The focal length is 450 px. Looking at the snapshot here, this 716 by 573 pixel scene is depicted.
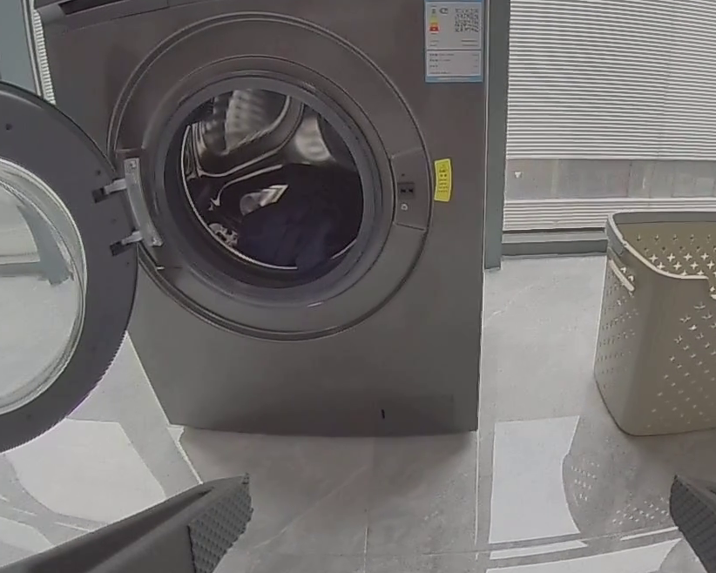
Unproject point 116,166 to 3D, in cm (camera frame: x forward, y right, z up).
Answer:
(60.4, -34.6, 16.1)

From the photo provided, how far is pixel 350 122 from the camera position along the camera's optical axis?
0.53 metres

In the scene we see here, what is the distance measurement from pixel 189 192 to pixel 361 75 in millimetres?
310

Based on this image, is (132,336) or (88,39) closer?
(88,39)

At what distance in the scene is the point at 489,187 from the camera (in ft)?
3.86

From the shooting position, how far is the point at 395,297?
2.104 ft

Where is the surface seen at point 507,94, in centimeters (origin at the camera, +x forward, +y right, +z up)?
(105.5, 37.2, 49.6)

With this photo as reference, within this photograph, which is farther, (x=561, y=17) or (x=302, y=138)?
(x=561, y=17)

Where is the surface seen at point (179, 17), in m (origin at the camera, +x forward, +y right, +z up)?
(0.483, -0.226, 0.313)

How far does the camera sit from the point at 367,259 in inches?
24.44

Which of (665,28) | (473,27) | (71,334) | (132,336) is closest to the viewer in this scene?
(473,27)

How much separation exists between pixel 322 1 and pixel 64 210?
0.40 meters

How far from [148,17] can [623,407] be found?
0.93 metres

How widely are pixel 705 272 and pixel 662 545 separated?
0.55 m

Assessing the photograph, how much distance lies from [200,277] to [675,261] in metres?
0.86

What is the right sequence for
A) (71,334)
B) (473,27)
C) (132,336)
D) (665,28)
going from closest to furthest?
(473,27) → (71,334) → (132,336) → (665,28)

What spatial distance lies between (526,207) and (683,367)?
2.707 feet

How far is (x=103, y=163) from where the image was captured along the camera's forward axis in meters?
0.56

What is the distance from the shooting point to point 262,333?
0.71 metres

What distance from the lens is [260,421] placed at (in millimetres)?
819

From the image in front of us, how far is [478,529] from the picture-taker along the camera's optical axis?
2.044 ft

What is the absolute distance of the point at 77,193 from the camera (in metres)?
0.54

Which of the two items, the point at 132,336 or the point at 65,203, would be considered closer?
the point at 65,203
